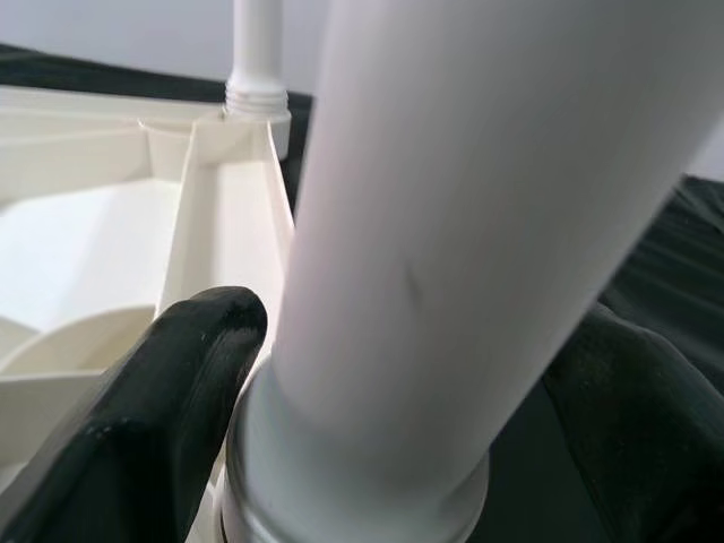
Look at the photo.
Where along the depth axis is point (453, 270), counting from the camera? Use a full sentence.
The z-distance from the camera to point (453, 270) is 4.9 cm.
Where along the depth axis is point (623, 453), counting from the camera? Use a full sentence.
The z-distance from the camera to point (623, 453) is 6.6 cm.
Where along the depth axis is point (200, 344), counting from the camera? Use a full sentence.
The z-distance from the camera to point (200, 344) is 6.8 cm.
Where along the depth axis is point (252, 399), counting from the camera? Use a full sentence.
The z-distance from the camera to point (252, 399) is 7.2 cm.
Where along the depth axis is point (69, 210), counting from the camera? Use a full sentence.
The z-distance from the camera to point (69, 210) is 30.2 cm.
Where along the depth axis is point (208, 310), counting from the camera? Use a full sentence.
The z-distance from the camera to point (208, 310) is 7.6 cm.
